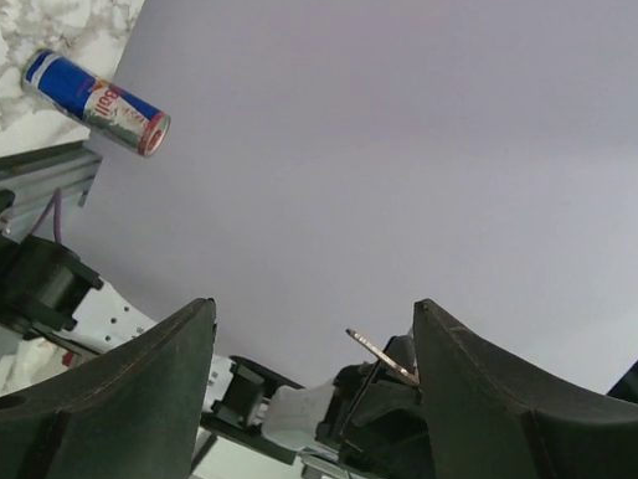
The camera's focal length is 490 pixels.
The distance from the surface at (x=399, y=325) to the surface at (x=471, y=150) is 0.309 m.
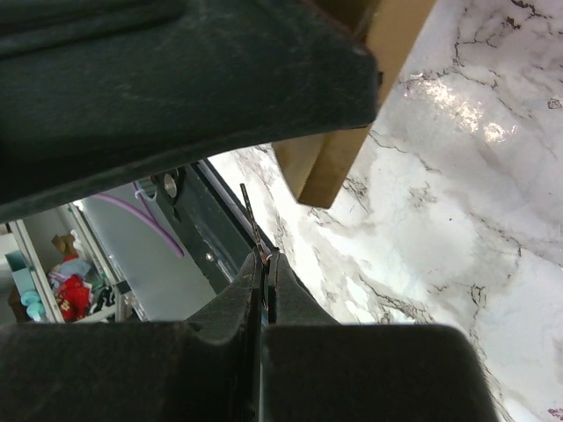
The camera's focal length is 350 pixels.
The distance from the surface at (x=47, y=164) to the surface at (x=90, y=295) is 2.121 m.
